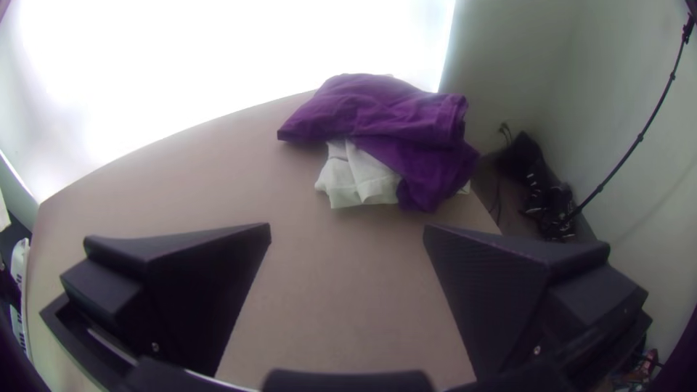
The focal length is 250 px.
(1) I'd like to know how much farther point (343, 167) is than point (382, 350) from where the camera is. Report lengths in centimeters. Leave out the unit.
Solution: 11.4
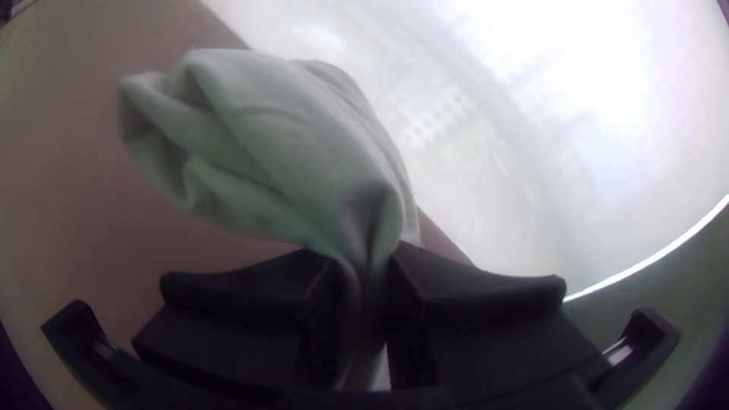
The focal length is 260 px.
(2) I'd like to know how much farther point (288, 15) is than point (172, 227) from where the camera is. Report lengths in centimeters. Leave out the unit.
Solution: 27.9
